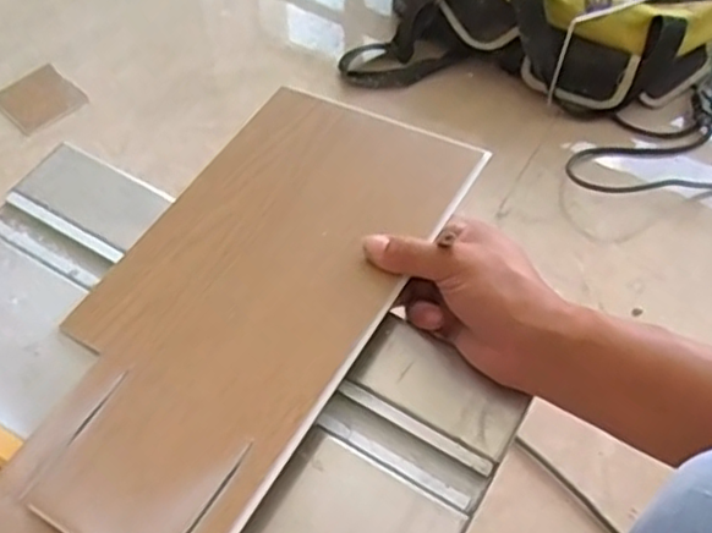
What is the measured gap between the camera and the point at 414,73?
3.212ft

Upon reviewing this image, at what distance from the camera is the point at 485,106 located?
950mm

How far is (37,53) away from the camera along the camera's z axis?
39.97 inches

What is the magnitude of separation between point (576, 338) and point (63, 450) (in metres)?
0.298

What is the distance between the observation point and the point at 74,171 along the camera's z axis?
567 mm

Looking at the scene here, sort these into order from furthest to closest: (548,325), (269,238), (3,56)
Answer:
(3,56), (269,238), (548,325)

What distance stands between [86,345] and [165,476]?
111mm

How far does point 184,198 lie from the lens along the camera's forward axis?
540mm

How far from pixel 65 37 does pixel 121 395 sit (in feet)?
2.420

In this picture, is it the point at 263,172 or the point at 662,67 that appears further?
the point at 662,67

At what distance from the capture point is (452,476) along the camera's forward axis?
1.473 feet

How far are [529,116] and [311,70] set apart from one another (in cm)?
28.3

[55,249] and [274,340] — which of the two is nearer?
[274,340]

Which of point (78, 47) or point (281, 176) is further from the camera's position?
point (78, 47)

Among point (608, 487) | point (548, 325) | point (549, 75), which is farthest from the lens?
point (549, 75)

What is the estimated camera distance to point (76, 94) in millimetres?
967

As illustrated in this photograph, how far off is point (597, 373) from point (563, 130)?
563 mm

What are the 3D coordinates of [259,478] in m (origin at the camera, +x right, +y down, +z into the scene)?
(-0.052, 0.115, 0.420)

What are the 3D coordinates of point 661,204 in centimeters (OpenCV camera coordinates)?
(33.4, -6.8, 84.3)

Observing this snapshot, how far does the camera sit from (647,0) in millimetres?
899

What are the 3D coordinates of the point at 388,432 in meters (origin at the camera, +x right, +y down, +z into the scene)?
(0.019, 0.099, 0.462)

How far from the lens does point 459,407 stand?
1.529ft

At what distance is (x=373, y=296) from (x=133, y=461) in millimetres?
172
